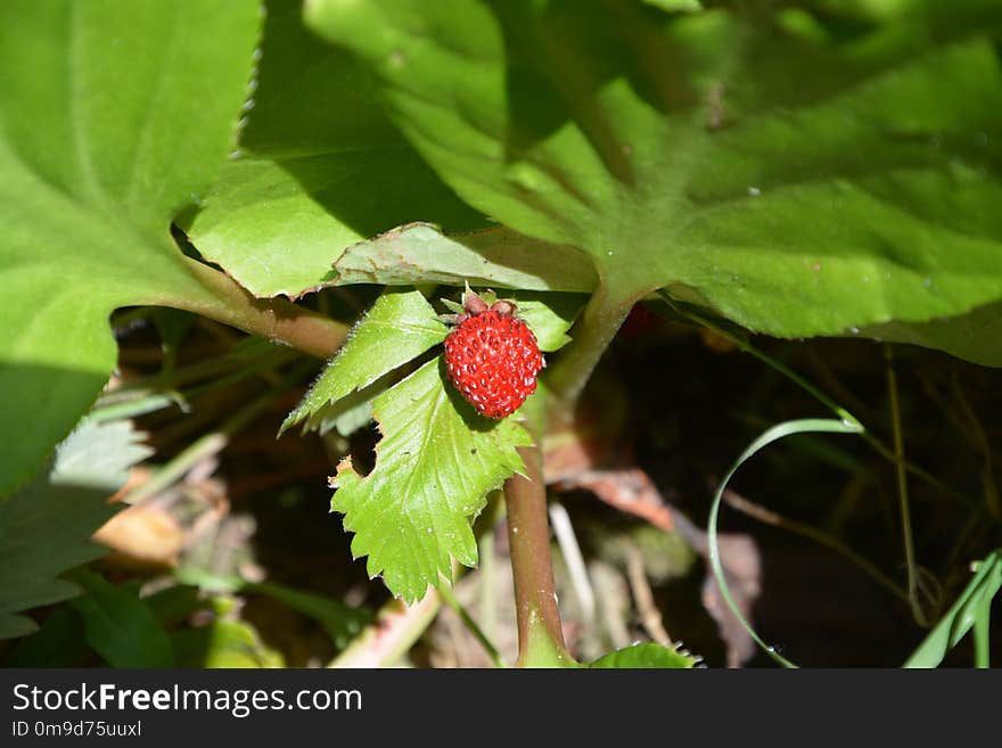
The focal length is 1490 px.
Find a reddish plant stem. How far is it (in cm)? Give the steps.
Position in the image: (532, 556)
Edges: (523, 449), (525, 660)
Size in the image = sqrt((525 - 523)^2 + (660 - 449)^2) = 211 px
True size ≈ 2.6 cm
Distance = focal length * true size / size in the image = 1490 * 2.6 / 211 = 18.4 cm
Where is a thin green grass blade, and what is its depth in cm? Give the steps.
Position in the image: (719, 500)
Edges: (730, 607), (796, 420)
Size in the image = sqrt((796 - 730)^2 + (607 - 420)^2) = 198 px
True size ≈ 2.3 cm
Distance = focal length * true size / size in the image = 1490 * 2.3 / 198 = 17.3 cm
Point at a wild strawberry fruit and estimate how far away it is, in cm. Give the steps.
Position in the image: (492, 356)
Edges: (470, 290), (507, 414)
Size in the image = sqrt((507 - 470)^2 + (414 - 290)^2) = 129 px
True size ≈ 1.4 cm
Distance = focal length * true size / size in the image = 1490 * 1.4 / 129 = 16.2 cm
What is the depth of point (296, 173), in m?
0.168
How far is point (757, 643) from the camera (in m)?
0.213
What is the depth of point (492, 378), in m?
0.163
